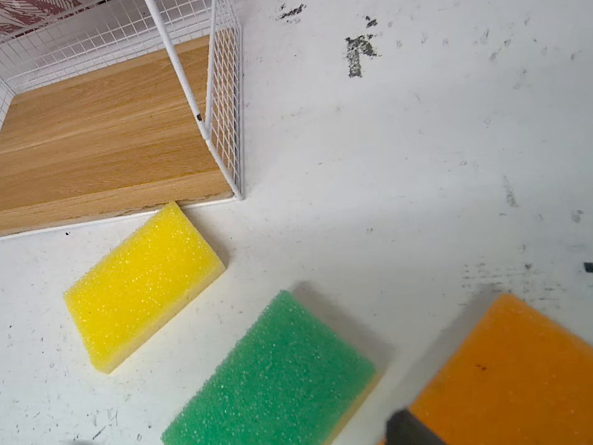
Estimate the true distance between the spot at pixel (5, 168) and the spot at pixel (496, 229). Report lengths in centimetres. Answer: Straight line: 43.9 cm.
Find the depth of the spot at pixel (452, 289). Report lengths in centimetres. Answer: 29.0 cm.
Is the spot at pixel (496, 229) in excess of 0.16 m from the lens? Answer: yes
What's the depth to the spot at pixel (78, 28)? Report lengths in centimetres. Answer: Depth: 50.5 cm.
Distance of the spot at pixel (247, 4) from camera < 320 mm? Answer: no
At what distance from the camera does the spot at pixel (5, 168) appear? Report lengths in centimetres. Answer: 38.8 cm, roughly.
